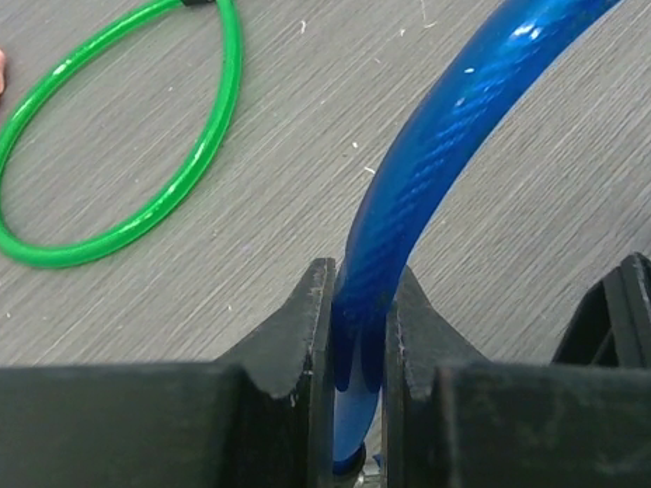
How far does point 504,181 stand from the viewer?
0.900 feet

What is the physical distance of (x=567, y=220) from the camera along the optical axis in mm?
255

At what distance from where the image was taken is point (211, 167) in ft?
1.122

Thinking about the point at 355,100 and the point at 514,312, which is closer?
the point at 514,312

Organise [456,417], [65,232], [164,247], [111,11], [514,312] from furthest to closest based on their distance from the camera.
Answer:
[111,11] → [65,232] → [164,247] → [514,312] → [456,417]

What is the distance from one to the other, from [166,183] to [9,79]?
0.213m

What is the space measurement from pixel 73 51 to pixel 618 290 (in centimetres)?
42.5

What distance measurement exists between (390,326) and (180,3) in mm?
391

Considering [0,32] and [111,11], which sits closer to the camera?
[111,11]

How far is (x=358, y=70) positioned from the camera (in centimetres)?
33.8

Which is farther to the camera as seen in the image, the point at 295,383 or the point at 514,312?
the point at 514,312

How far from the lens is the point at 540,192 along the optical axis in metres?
0.265

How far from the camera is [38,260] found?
345 mm

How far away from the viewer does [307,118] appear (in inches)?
13.16

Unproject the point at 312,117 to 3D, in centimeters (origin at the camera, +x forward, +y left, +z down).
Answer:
(33.4, 0.8, -7.7)

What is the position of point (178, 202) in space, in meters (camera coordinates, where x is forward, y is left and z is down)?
(0.335, 0.087, -0.025)

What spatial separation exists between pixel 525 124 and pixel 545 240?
69mm

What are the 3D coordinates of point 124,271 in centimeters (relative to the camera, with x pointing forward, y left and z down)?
(32.9, 11.6, 1.6)

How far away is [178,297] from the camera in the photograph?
0.309 metres

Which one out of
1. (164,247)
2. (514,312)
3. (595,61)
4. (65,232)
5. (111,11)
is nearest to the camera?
(514,312)

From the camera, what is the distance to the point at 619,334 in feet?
0.395
